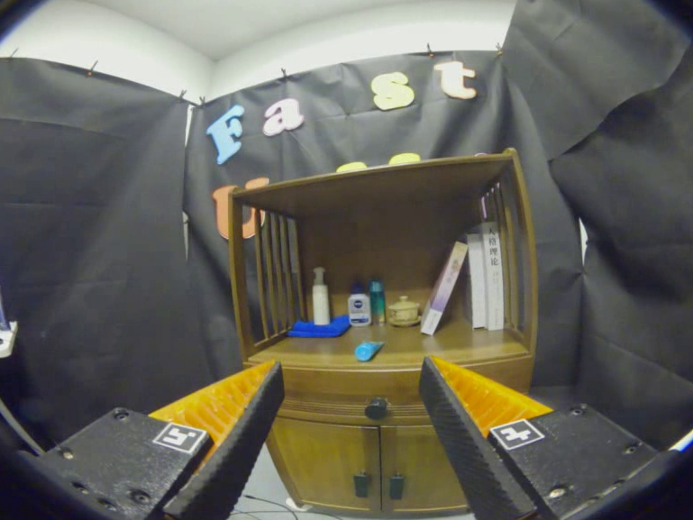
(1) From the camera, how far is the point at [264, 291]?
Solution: 25.0in
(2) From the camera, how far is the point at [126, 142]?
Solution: 38.2in
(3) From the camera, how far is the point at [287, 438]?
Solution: 19.6in
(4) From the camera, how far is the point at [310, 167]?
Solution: 50.5in
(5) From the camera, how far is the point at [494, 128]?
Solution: 41.2in
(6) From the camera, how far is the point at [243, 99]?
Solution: 55.2in
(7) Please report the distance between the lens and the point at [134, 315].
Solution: 38.2in
